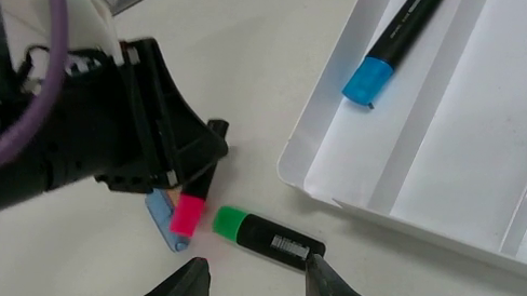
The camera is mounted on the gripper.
quick check: the pink cap left or right of the tool tip
Format: JSON
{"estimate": "left"}
how far till the fingertips are even with the pink cap
[cm] Format: JSON
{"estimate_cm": 14.2}
Looking down the gripper's axis, how far ahead of the tips is the tray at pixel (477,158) in cm? Format: JSON
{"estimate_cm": 11.3}
is the tray more right than the gripper fingers
Format: JSON
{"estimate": true}
